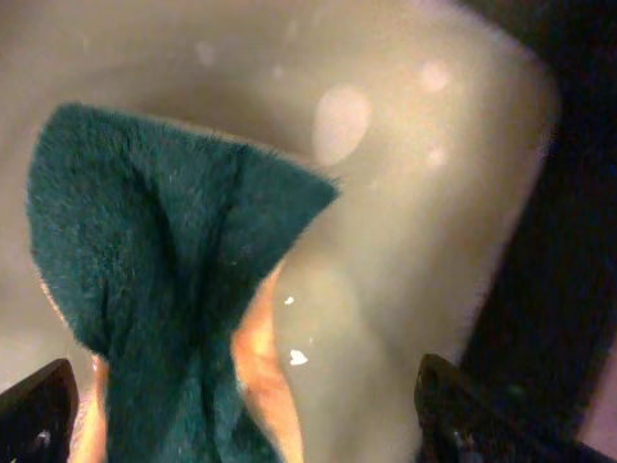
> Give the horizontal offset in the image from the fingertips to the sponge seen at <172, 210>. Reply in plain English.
Centering the tool tip on the sponge seen at <172, 210> calls for a sideways translation of 15 millimeters left.
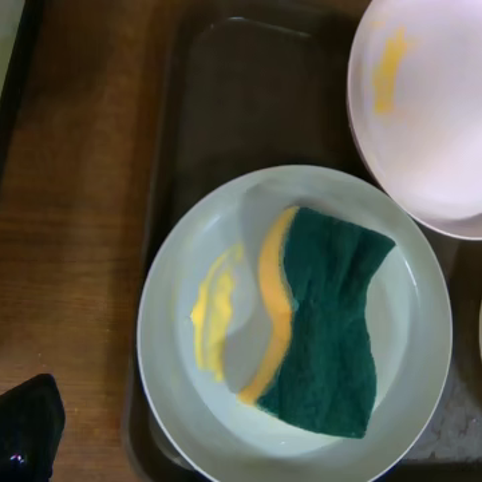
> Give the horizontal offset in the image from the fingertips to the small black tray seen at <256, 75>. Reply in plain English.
Centering the tool tip on the small black tray seen at <256, 75> calls for a sideways translation of 15 millimeters left.
